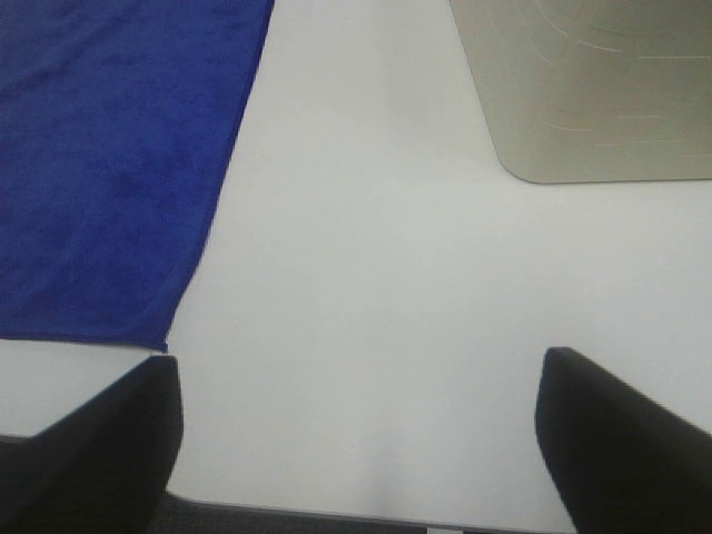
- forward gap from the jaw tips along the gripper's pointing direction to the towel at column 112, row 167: 30 cm
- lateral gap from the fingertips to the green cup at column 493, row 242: No green cup in this image
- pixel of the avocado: Not in this picture
